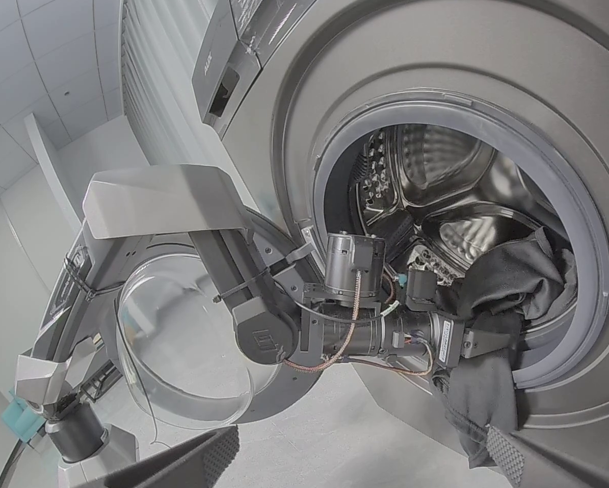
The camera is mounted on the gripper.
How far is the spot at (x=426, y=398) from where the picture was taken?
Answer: Close to 362 millimeters.
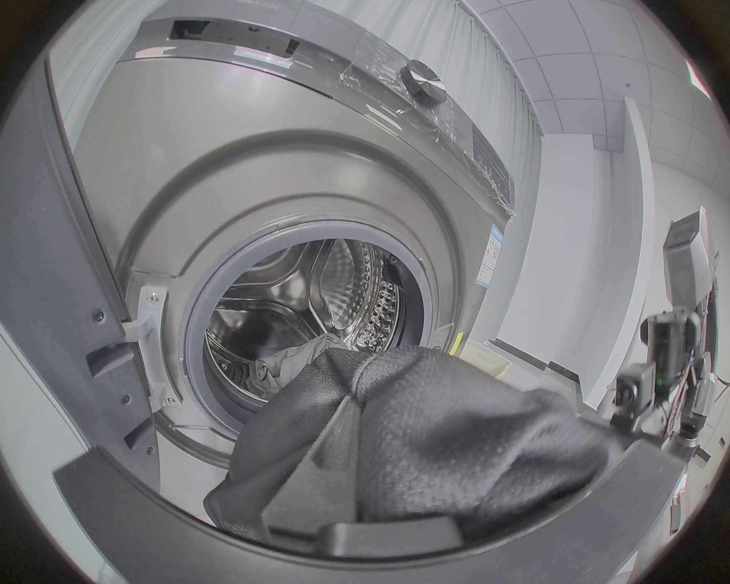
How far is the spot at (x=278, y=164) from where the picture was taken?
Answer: Close to 131 millimeters.
